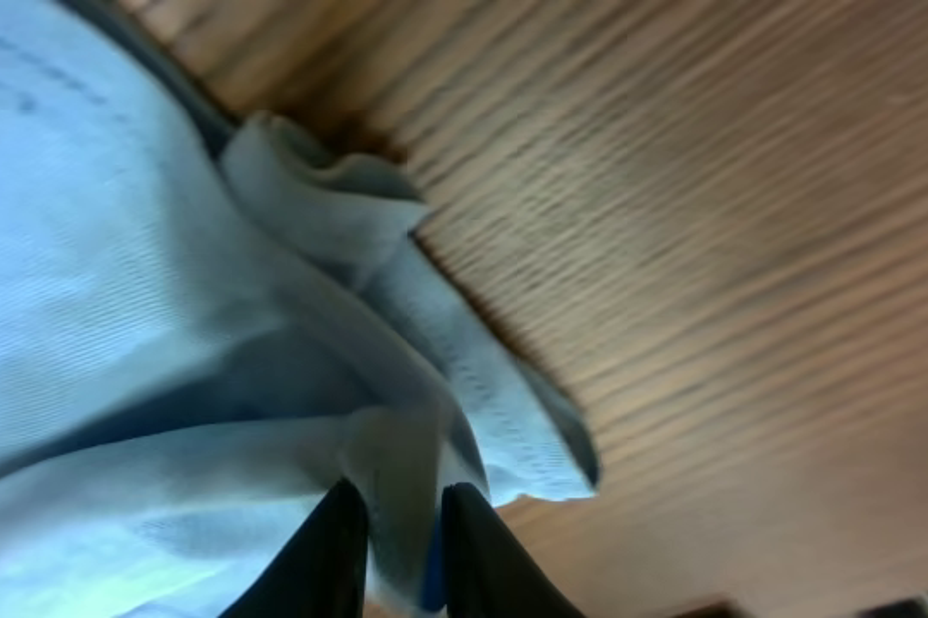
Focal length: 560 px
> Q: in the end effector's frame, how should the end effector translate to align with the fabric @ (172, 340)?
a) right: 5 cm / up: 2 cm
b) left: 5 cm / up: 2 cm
b) left: 5 cm / up: 2 cm
